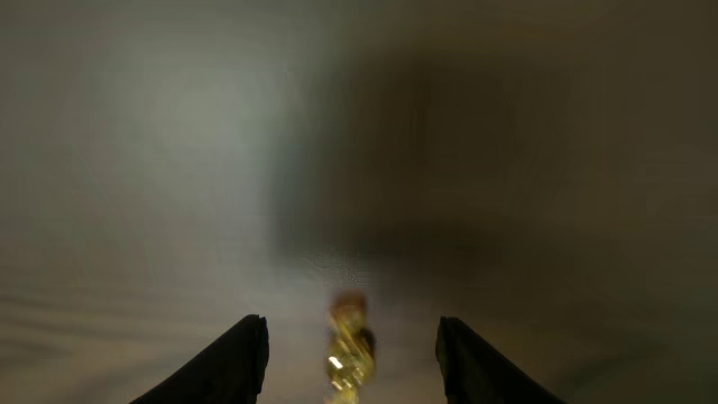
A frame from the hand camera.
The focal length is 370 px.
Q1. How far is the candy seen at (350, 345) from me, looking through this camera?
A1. 169 mm

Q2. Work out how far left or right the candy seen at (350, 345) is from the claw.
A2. left 4 mm

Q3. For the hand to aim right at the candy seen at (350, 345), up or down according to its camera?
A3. down

